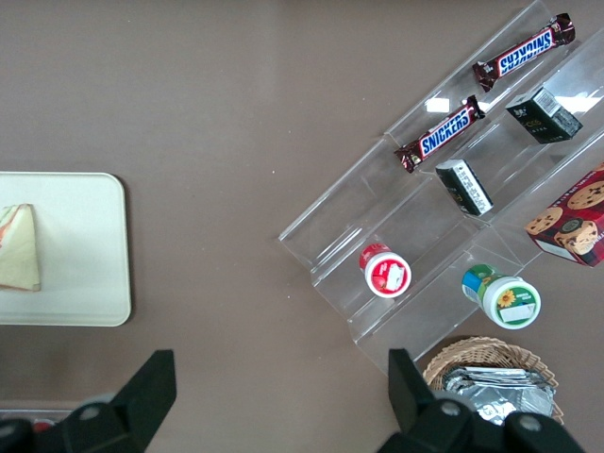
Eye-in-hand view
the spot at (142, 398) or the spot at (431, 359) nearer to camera the spot at (142, 398)
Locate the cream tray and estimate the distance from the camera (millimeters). (86, 265), 623 millimetres
